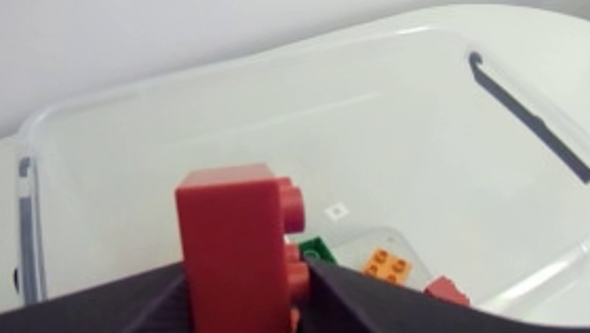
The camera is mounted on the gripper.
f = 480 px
> Seen from the camera, which is farther off, the red duplo brick at (234,228) or pixel (468,140)?
Pixel (468,140)
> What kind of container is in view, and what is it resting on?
A clear plastic container is resting on a white surface.
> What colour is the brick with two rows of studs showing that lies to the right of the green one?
That brick is orange.
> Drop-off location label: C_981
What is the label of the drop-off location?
The drop-off location label is C_981.
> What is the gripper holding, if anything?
The gripper is holding a red toy brick with studs.
